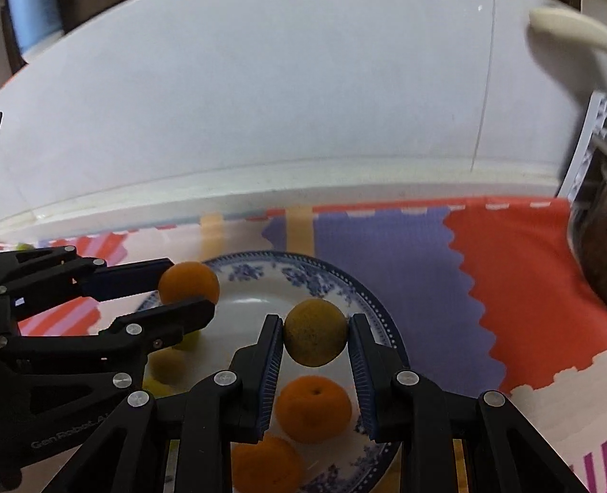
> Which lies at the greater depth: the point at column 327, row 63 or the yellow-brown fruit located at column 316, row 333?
the point at column 327, row 63
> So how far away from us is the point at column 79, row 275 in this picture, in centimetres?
12.2 centimetres
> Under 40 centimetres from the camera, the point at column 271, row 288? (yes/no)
yes
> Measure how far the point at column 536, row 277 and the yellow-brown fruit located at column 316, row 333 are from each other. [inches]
8.8 inches
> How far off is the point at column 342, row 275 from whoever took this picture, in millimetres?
219 millimetres
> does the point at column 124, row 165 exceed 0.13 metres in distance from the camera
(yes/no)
yes
